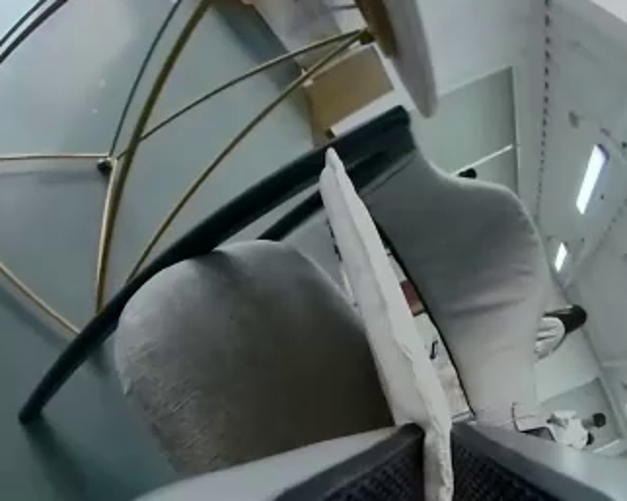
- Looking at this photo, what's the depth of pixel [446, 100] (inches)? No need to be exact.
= 137
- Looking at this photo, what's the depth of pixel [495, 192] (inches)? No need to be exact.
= 17
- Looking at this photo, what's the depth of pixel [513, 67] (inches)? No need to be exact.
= 114
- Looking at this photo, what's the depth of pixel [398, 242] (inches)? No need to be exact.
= 18
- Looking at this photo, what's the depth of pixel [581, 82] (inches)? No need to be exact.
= 83
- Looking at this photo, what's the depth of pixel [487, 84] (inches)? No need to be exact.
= 127
